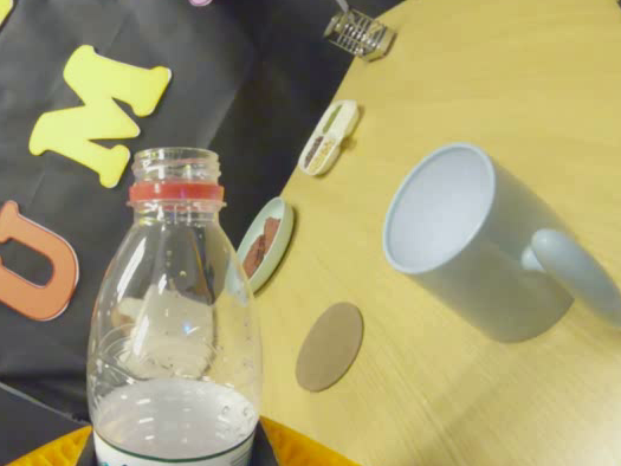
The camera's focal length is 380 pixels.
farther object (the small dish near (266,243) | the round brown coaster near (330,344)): The small dish.
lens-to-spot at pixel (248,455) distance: 10 cm.
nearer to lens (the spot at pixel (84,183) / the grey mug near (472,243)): The grey mug near (472,243).
